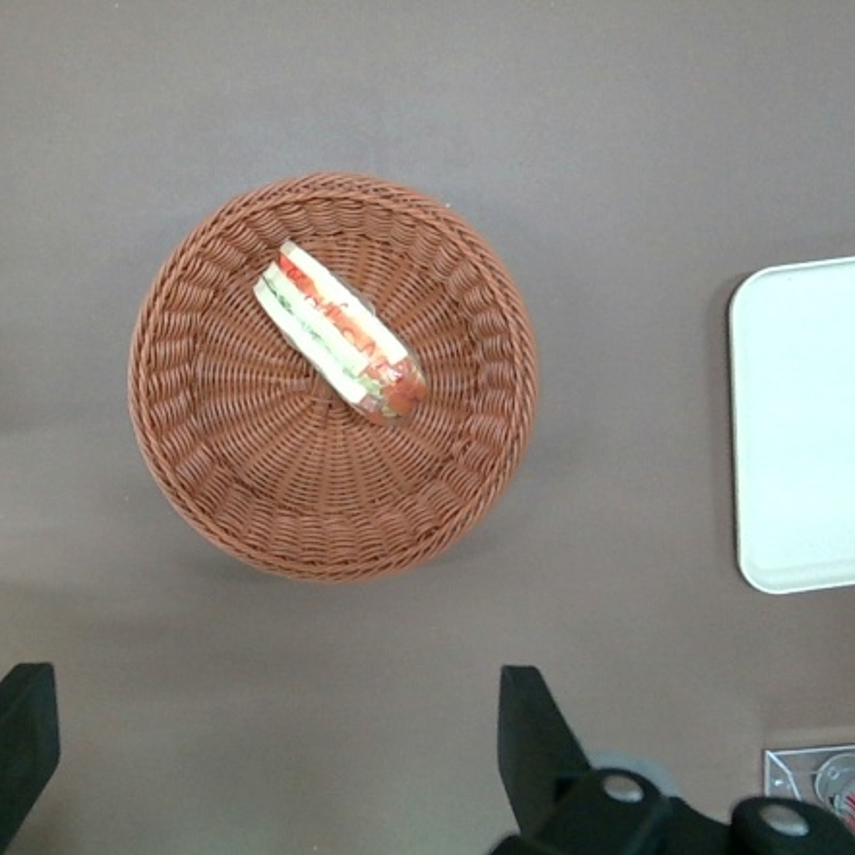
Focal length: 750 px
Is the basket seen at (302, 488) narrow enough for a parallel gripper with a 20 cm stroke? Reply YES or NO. NO.
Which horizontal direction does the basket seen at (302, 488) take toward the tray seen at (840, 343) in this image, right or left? Right.
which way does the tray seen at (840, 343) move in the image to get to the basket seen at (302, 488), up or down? Down.
